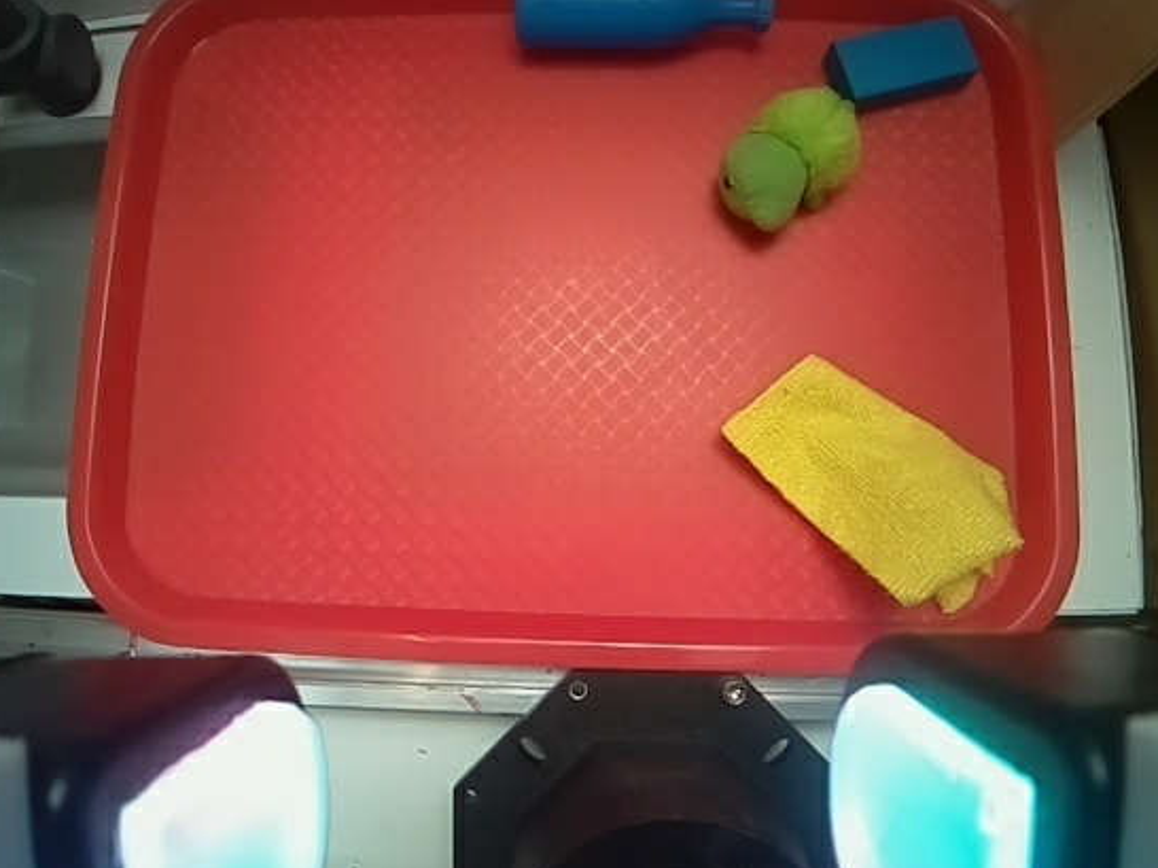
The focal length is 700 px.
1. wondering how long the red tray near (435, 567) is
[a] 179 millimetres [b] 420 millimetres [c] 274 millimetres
[b] 420 millimetres
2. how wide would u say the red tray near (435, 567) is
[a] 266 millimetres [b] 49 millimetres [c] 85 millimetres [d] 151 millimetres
[a] 266 millimetres
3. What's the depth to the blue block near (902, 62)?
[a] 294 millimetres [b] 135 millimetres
[a] 294 millimetres
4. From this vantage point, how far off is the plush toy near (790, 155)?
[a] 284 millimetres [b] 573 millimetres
[a] 284 millimetres
